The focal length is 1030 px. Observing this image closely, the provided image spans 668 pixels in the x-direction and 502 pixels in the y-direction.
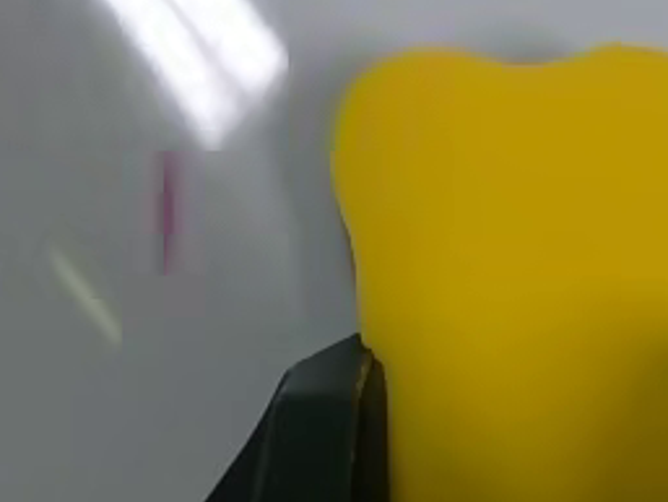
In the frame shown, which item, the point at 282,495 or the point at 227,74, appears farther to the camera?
the point at 227,74

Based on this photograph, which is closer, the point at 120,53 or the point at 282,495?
the point at 282,495

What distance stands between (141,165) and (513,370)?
0.046 metres

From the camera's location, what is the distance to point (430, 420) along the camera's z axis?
0.090 metres

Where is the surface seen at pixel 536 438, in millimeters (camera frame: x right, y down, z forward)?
(18, 17, 89)

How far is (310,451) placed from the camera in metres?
0.074

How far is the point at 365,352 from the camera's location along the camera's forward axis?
9.1 cm

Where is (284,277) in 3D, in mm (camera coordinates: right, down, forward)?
(-5, 3, 111)

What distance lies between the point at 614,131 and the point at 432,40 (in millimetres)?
27

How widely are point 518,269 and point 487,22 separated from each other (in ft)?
0.110

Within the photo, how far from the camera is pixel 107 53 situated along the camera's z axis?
0.112m

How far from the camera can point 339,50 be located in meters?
0.113

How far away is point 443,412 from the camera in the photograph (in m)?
0.090

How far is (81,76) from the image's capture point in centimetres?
11.1

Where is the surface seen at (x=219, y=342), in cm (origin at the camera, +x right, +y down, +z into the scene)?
(-1.2, 1.0, 11.0)

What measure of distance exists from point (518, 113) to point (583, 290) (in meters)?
0.018

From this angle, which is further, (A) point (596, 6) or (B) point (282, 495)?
(A) point (596, 6)

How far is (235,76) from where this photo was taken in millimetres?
112

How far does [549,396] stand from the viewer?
90 millimetres

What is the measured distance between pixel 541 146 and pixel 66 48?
5.2 cm
